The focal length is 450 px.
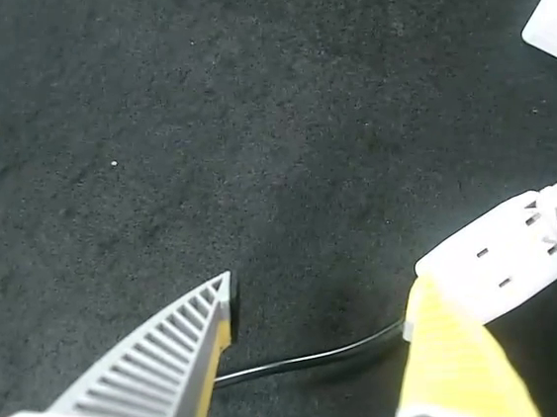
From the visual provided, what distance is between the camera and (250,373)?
16.7 centimetres

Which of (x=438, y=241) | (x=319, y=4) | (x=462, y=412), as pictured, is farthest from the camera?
(x=319, y=4)

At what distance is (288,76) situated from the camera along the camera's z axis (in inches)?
7.53

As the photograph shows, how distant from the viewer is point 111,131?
0.611ft

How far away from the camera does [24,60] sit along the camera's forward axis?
19.3 centimetres

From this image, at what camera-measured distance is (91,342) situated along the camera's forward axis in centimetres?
16.9

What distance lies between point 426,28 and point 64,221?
17.1cm

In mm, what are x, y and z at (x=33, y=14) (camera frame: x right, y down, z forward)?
(-109, -87, 197)

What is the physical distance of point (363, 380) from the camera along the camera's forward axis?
0.547 ft

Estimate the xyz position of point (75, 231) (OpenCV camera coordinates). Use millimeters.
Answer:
(-81, 9, 178)

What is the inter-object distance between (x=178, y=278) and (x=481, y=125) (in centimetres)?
13.6

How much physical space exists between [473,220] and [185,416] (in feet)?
0.448

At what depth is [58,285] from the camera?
17.3cm

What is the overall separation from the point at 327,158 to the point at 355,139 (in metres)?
0.014

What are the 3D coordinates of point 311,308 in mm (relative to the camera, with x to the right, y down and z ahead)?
(12, 38, 172)

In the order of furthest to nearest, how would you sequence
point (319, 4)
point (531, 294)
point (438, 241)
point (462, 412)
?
point (319, 4) → point (438, 241) → point (531, 294) → point (462, 412)

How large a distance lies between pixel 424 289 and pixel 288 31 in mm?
128

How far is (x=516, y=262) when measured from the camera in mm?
157

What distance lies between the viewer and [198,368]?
95 millimetres

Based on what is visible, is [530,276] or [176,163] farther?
[176,163]

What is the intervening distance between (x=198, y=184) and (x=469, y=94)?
0.117 m

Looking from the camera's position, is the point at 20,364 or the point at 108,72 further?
the point at 108,72

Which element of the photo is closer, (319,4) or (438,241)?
(438,241)
